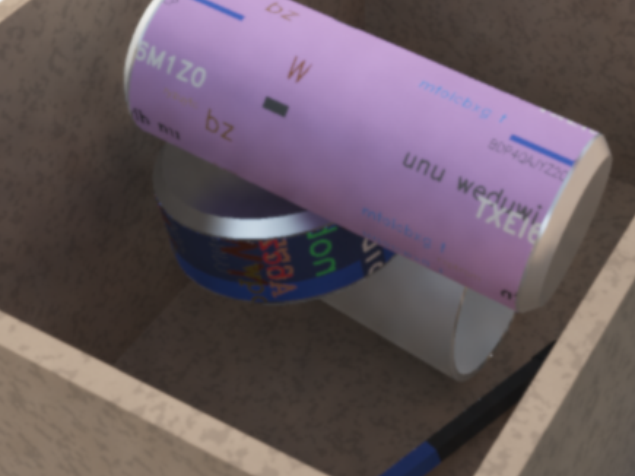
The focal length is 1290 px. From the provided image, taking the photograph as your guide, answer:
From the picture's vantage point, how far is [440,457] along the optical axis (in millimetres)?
449

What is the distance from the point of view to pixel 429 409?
1.546 feet

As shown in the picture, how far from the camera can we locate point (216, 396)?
47.9 cm

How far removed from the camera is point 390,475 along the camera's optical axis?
1.446ft

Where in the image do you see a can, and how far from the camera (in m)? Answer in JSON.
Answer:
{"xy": [368, 135], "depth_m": 0.339}

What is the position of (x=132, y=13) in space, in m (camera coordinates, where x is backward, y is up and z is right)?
(-0.419, 0.073, -0.061)

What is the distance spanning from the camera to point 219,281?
0.404m

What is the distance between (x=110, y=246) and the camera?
0.460 metres

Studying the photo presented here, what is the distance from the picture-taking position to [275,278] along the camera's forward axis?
39.5 centimetres

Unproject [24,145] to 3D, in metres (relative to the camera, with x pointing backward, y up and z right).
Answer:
(-0.396, 0.028, -0.090)

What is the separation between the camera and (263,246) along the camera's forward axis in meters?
0.387
